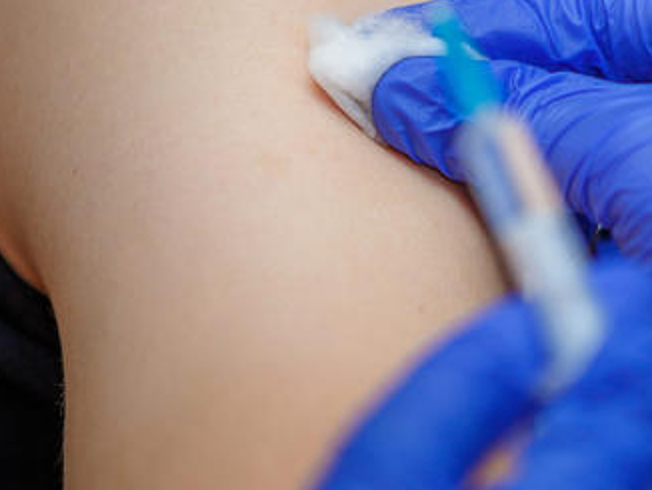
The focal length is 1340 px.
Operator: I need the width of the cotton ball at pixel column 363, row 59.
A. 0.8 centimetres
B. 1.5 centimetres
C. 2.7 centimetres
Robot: C.
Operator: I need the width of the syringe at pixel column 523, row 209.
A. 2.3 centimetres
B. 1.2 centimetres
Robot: B.
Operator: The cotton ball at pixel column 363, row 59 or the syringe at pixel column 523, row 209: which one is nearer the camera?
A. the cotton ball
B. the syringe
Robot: B.
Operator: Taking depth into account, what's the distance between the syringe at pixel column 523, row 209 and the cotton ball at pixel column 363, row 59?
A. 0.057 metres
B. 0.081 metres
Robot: B.
